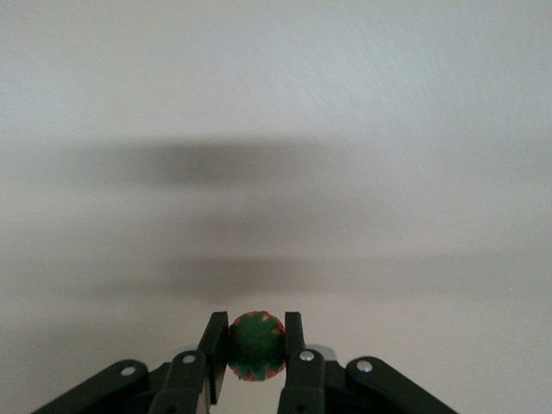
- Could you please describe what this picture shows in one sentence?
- A black two-fingered gripper holds a small round green and red object in front of a plain, pale, slightly reflective surface with blurry grey shadows.
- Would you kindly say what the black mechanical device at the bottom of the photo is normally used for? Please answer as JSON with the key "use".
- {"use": "gripping and holding objects"}
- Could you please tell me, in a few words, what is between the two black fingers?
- A round green and red object
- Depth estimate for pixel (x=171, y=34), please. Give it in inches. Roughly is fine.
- Estimated at 8in.
